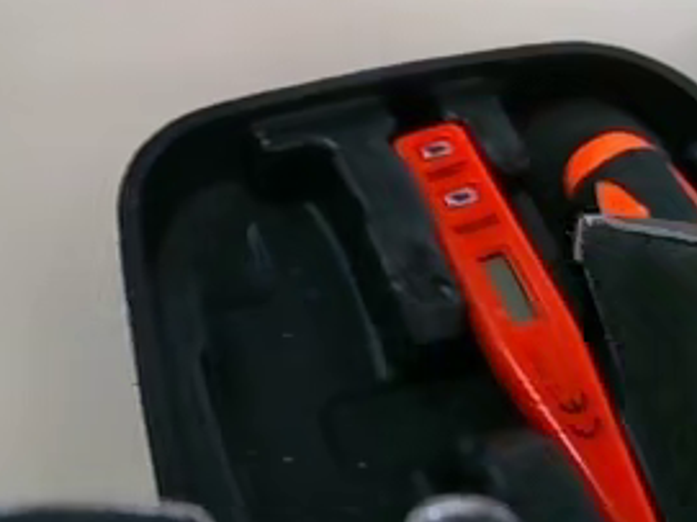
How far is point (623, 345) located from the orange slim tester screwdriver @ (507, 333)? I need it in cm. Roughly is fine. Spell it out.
Eleven centimetres.
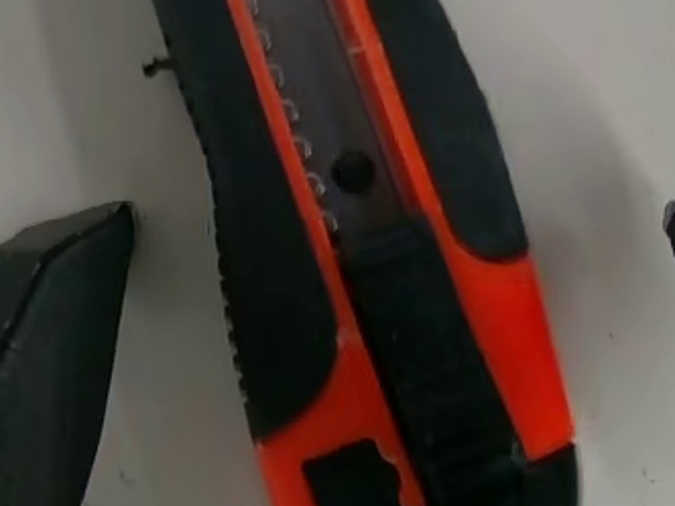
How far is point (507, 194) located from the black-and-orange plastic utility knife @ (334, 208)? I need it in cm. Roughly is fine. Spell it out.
Two centimetres.
